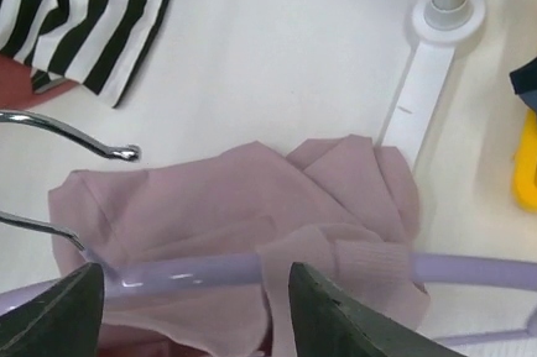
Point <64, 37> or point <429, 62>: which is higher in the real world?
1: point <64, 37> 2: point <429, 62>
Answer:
1
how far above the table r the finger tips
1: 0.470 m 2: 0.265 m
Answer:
2
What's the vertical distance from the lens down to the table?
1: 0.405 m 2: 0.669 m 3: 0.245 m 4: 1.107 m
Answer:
1
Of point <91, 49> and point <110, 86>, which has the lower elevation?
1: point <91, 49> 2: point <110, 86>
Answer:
2
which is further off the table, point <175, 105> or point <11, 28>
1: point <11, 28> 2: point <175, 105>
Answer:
1
